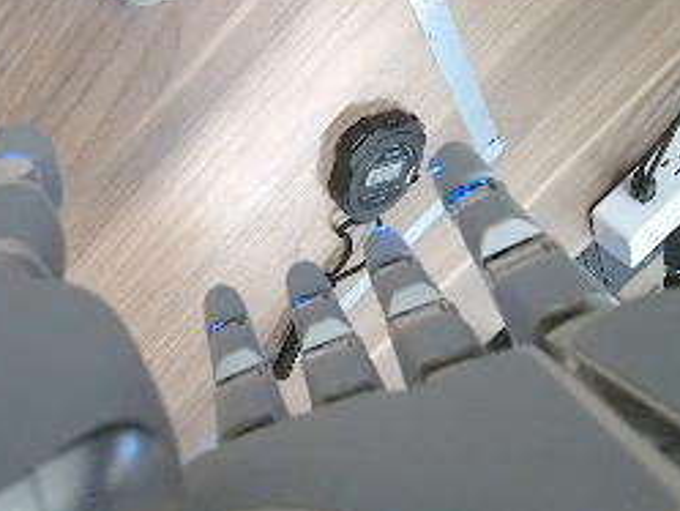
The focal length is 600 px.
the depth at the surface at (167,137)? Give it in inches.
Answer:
11.3in.
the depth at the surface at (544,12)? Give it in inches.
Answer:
16.1in.
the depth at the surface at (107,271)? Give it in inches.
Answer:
12.4in.
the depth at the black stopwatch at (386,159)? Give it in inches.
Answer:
14.6in.
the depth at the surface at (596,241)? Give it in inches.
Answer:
27.5in.
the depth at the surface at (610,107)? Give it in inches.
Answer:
21.1in.
